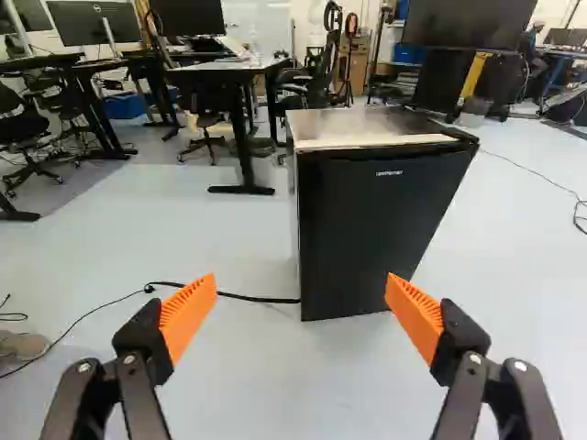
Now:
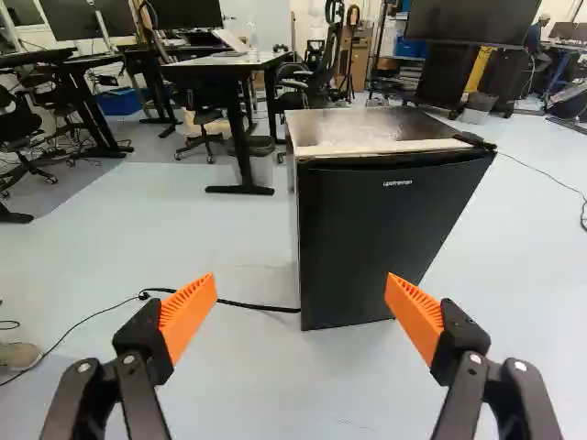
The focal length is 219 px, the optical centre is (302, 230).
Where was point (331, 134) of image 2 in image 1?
[329, 129]
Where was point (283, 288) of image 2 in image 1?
[284, 281]
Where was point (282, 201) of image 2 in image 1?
[283, 200]
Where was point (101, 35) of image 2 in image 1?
[107, 41]
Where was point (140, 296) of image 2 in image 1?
[146, 289]
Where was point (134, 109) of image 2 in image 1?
[138, 113]
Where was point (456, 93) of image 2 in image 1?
[452, 98]
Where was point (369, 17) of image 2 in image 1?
[367, 25]
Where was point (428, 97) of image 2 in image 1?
[425, 102]
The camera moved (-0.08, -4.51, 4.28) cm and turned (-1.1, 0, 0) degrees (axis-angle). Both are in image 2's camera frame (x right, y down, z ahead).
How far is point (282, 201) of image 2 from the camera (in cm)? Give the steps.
Match in image 1: (283, 200)
Lens distortion: small
Corrected for the turn = (283, 200) rotated by (1.1, 0, 0) degrees = (283, 196)
Shift in y = 196 − 201 = -5 px, too small to triangulate
Depth ≈ 166.1 cm
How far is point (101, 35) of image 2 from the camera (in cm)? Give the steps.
Match in image 1: (107, 41)
Lens distortion: too large to triangulate
Depth ≈ 161.1 cm
